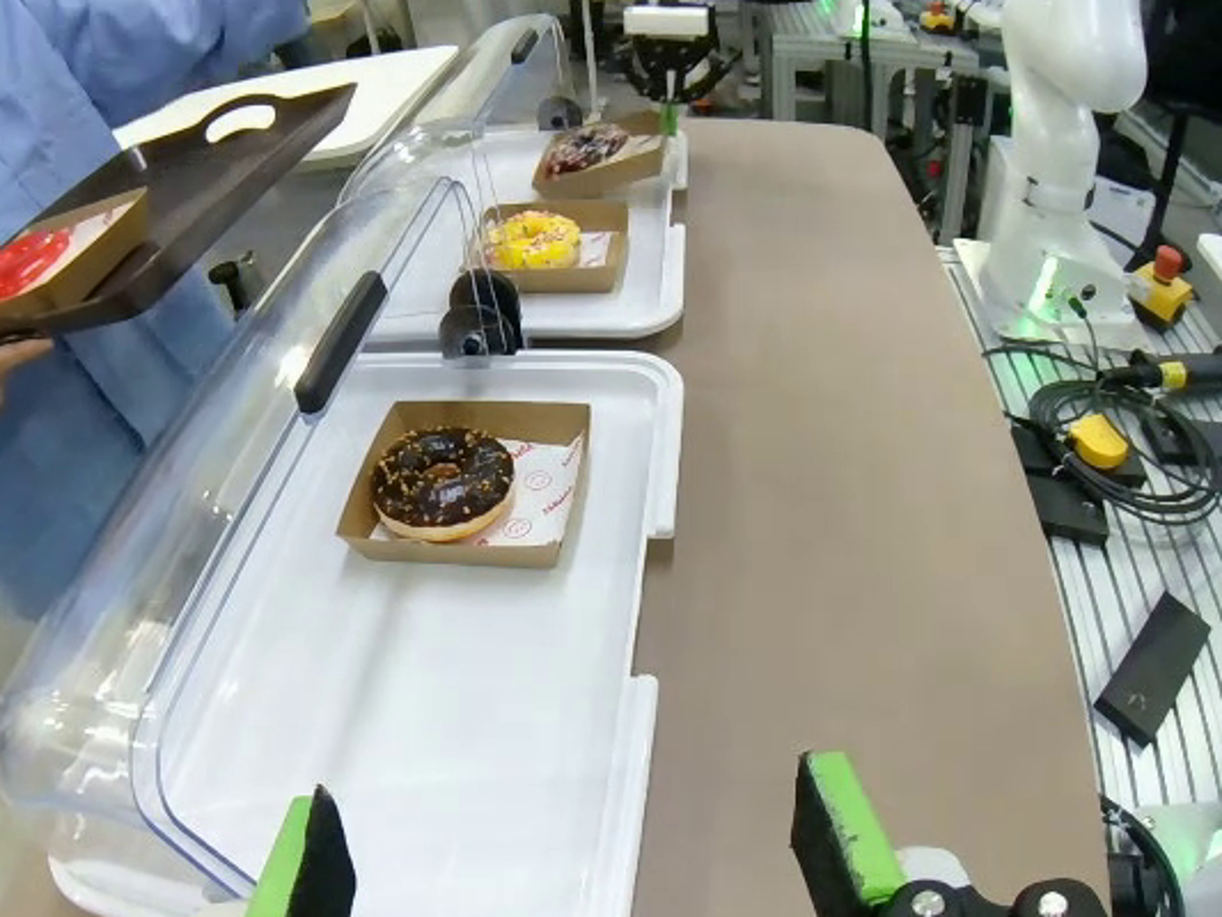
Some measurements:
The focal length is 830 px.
Teleop here, how wide is the chocolate donut at 441,480 so I can set the jaws?
A grasp on the chocolate donut at 441,480 requires a jaw opening of about 9.0 centimetres.

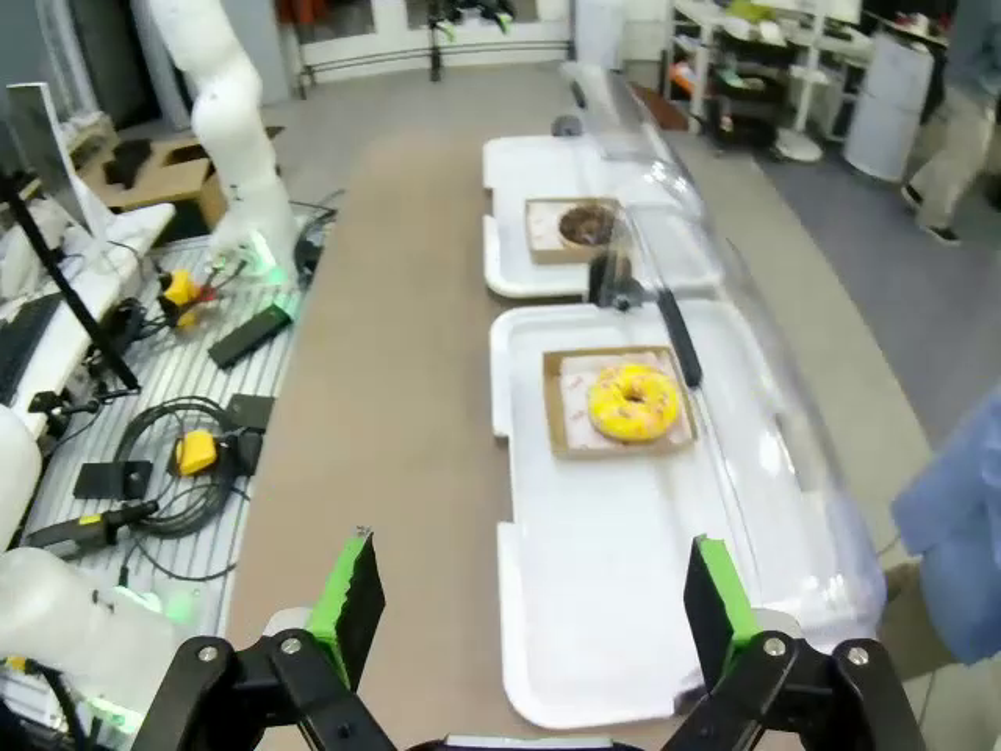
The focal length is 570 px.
Teleop here, how wide is the yellow donut at 634,402 so I can set the jaws?
A grasp on the yellow donut at 634,402 requires a jaw opening of about 9.2 centimetres.

